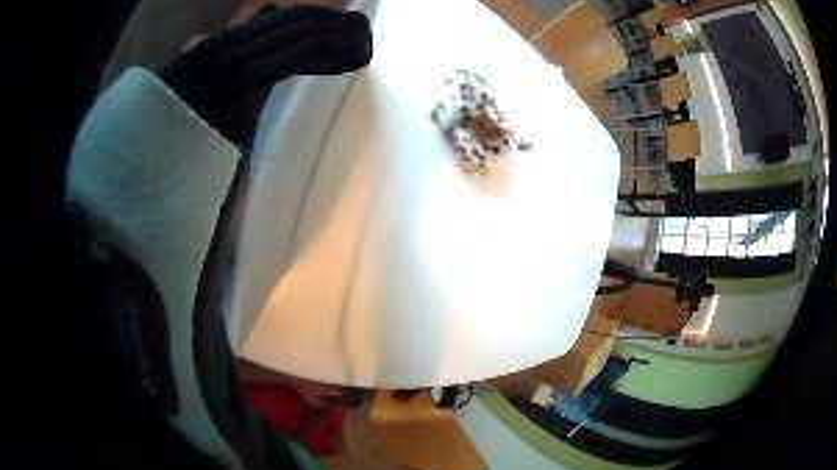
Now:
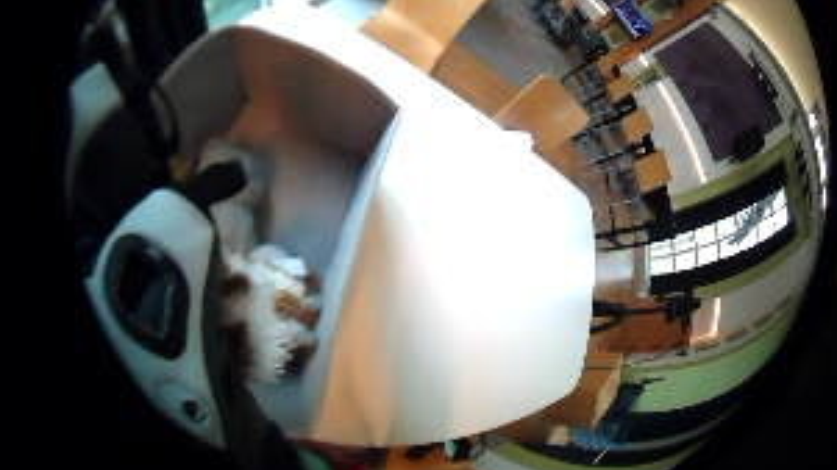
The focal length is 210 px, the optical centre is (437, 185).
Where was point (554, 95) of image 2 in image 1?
[591, 28]
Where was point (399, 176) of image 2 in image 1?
[404, 71]
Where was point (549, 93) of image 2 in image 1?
[585, 24]
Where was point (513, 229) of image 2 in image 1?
[532, 148]
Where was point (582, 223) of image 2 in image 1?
[608, 160]
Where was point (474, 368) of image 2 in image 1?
[468, 298]
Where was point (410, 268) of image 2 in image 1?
[405, 167]
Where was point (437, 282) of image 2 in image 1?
[437, 189]
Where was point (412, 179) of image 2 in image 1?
[418, 70]
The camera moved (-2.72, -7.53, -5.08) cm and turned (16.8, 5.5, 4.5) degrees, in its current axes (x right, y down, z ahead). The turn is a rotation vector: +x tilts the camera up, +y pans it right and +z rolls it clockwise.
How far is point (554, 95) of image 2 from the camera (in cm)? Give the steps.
Same point in image 1: (591, 28)
Lens distortion: too large to triangulate
Depth ≈ 87.5 cm
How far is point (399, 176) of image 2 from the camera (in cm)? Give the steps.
Same point in image 1: (404, 71)
Lens distortion: too large to triangulate
Depth ≈ 39.1 cm
